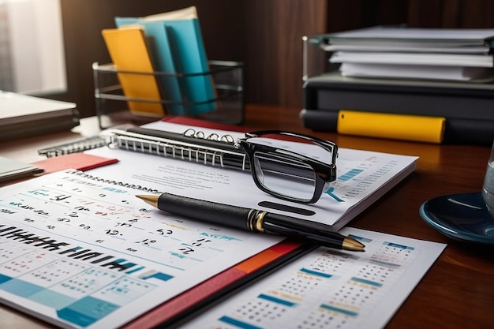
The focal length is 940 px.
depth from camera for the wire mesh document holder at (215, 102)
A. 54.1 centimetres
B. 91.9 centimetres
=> B. 91.9 centimetres
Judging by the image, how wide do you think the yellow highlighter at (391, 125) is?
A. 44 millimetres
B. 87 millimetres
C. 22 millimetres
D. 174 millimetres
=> C. 22 millimetres
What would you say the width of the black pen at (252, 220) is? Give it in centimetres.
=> 1.4 centimetres
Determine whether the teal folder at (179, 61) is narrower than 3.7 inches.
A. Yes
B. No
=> A. Yes
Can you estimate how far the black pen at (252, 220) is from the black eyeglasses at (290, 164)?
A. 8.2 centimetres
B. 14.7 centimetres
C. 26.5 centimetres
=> A. 8.2 centimetres
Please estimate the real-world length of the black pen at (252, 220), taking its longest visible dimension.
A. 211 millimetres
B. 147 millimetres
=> B. 147 millimetres
